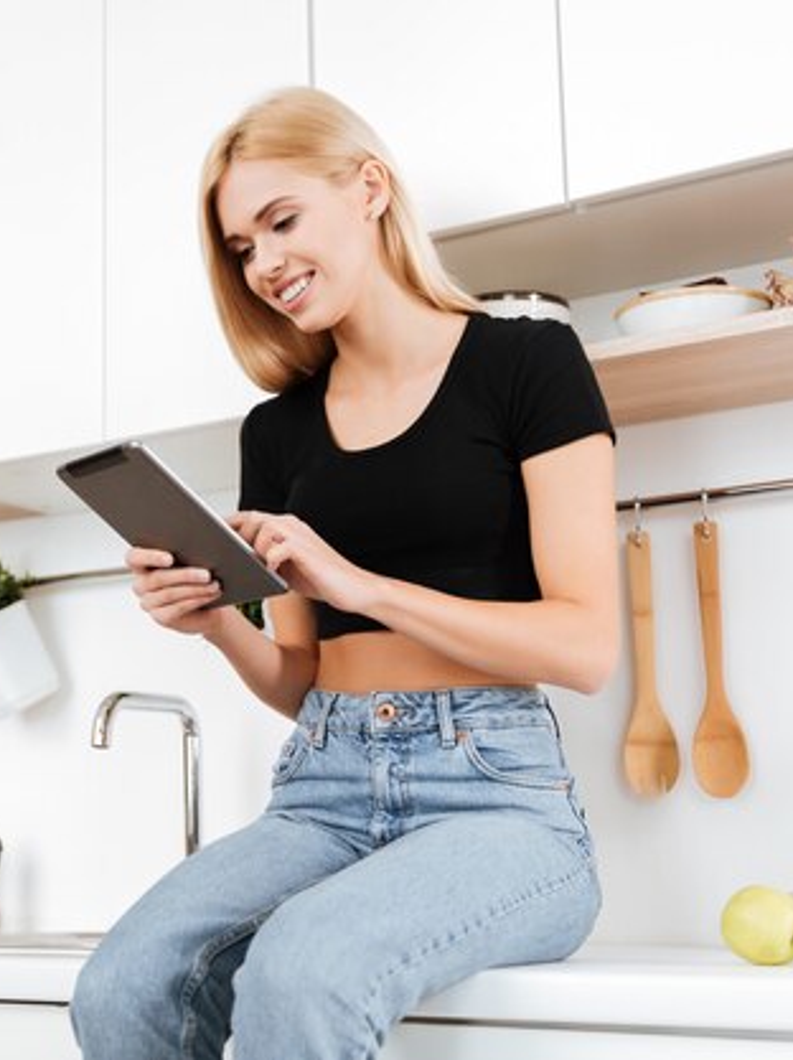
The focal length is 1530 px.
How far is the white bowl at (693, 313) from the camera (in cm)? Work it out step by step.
Edge pixels: (615, 319), (769, 297)
Actual span across the view ≈ 15.5 cm
Span in pixels = √((769 − 615)² + (319 − 297)²) = 156 px
Depth = focal length × actual span ÷ span in pixels = 1530 × 15.5 ÷ 156 = 152.0 cm
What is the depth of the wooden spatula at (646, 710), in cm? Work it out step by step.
Edge pixels: (646, 530), (646, 799)
Actual span across the view ≈ 29.7 cm
Span in pixels = 799 − 530 = 269 px
Depth = focal length × actual span ÷ span in pixels = 1530 × 29.7 ÷ 269 = 168.9 cm
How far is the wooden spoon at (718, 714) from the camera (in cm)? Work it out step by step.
Edge pixels: (695, 523), (734, 797)
Actual span across the view ≈ 29.9 cm
Span in pixels = √((734 − 695)² + (797 − 523)²) = 277 px
Depth = focal length × actual span ÷ span in pixels = 1530 × 29.9 ÷ 277 = 165.2 cm
